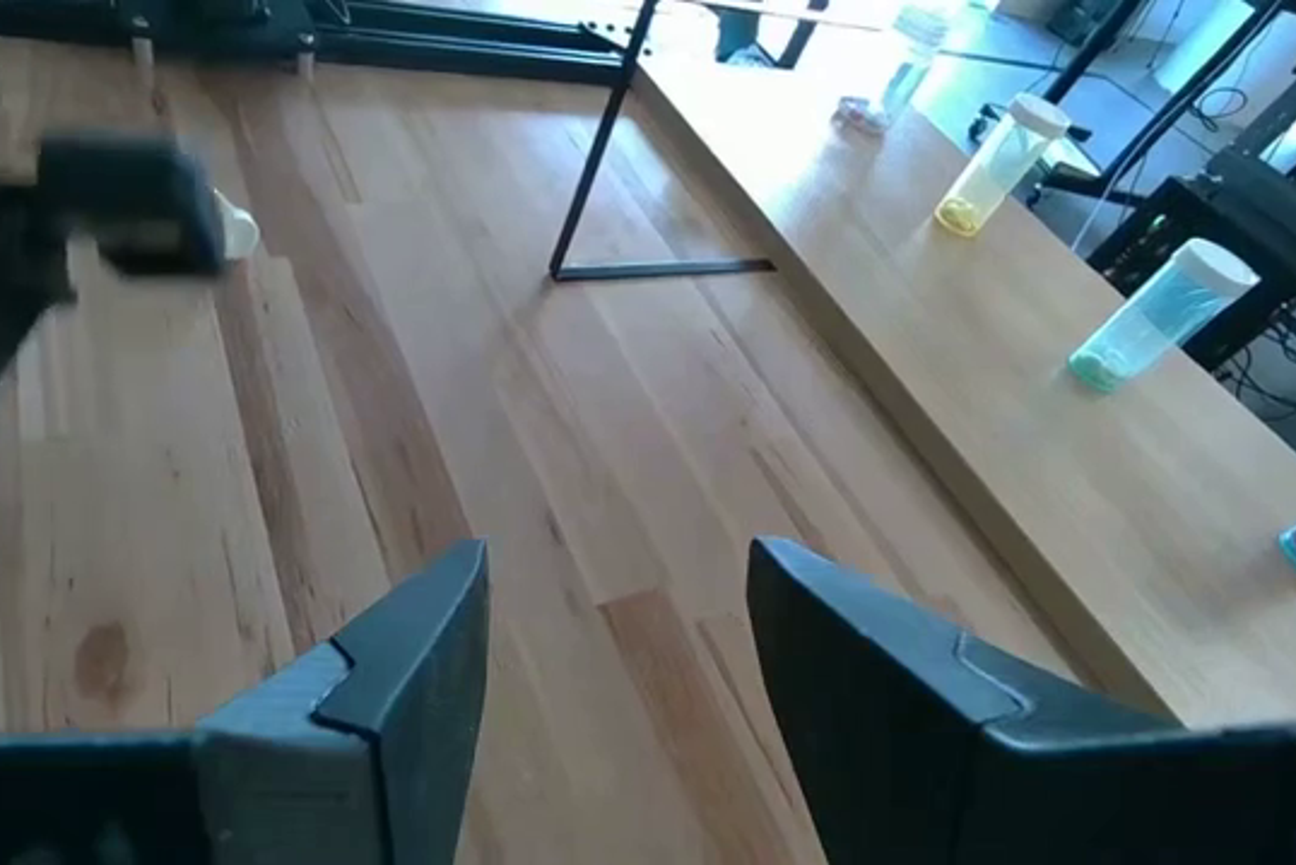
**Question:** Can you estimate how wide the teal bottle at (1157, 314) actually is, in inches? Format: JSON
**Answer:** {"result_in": 1.0}

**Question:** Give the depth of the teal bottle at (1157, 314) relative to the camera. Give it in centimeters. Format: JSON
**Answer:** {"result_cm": 29.9}

